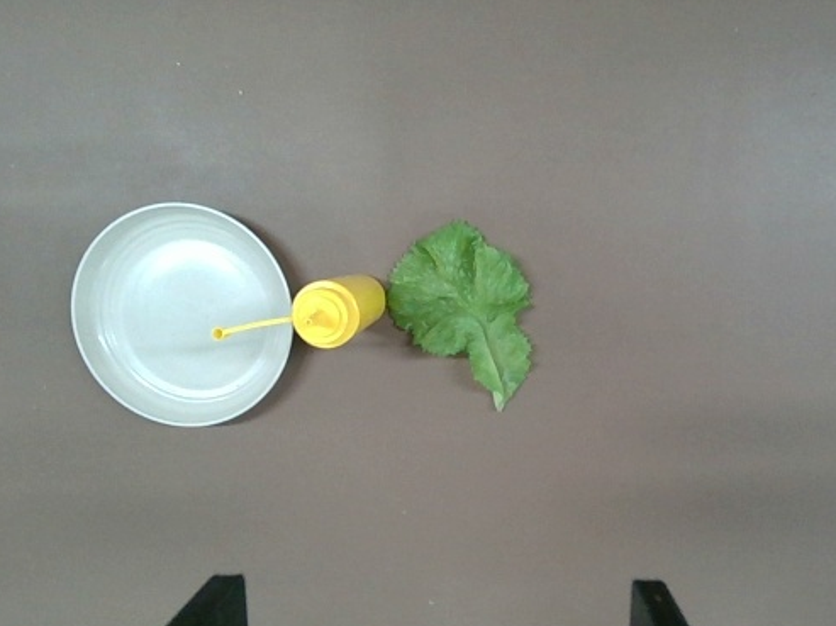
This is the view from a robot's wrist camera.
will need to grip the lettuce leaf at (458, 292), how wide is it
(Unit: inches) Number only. 5.5
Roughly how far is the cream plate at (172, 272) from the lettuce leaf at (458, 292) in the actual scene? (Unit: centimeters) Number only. 26.0
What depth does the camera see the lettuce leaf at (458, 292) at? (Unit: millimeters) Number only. 583
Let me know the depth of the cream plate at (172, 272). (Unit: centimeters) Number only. 59.0
